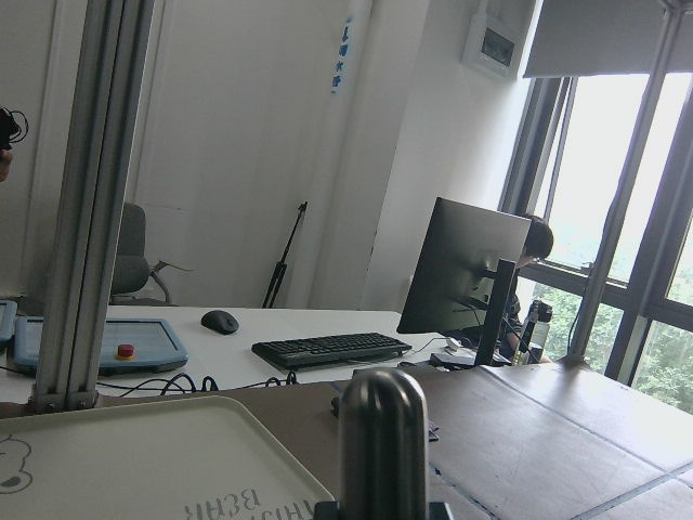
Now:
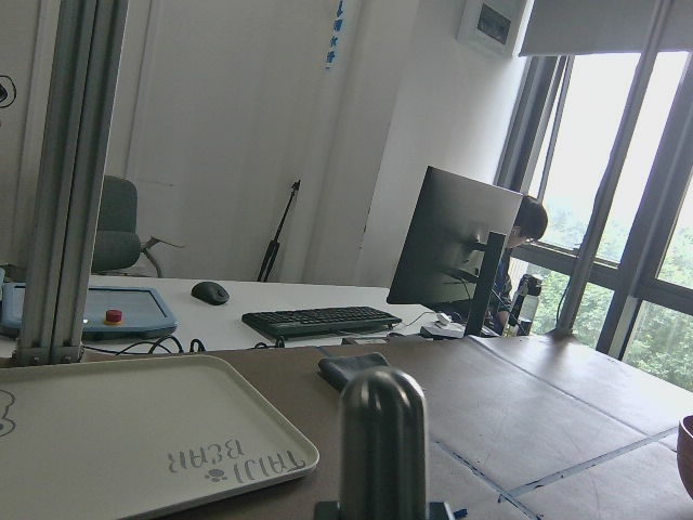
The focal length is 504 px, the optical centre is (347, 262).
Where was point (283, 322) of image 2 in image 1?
[293, 352]
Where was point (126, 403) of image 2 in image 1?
[141, 451]
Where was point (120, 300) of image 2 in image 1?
[131, 333]
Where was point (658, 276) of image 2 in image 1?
[668, 296]
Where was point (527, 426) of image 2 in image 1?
[544, 465]
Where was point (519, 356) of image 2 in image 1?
[531, 387]
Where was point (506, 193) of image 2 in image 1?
[514, 219]
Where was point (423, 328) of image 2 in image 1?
[433, 355]
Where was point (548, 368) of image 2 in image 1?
[561, 399]
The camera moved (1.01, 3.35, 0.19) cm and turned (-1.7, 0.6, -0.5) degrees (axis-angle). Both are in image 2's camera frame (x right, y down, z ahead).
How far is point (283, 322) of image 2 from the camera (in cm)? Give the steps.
Same point in image 1: (293, 352)
Lens distortion: small
With the camera's turn undone = (293, 352) rotated by (1.7, -0.6, 0.5) degrees = (287, 336)
Parallax in y = 336 - 322 = 14 px
Pixels from centre = 336 - 262 = 74 px
Depth = (focal length · move down - pixels from centre · move ahead) / parallax = (504 · 3.35 - 74 · 0.19) / 14 = (1688.4 - 14.06) / 14 = 1674.34 / 14 = 119.6 cm
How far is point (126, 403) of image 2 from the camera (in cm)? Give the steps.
Same point in image 1: (141, 451)
Lens distortion: small
With the camera's turn undone = (141, 451) rotated by (1.7, -0.6, 0.5) degrees = (135, 433)
Parallax in y = 433 - 403 = 30 px
Pixels from centre = 433 - 262 = 171 px
Depth = (focal length · move down - pixels from centre · move ahead) / parallax = (504 · 3.35 - 171 · 0.19) / 30 = (1688.4 - 32.49) / 30 = 1655.91 / 30 = 55.2 cm
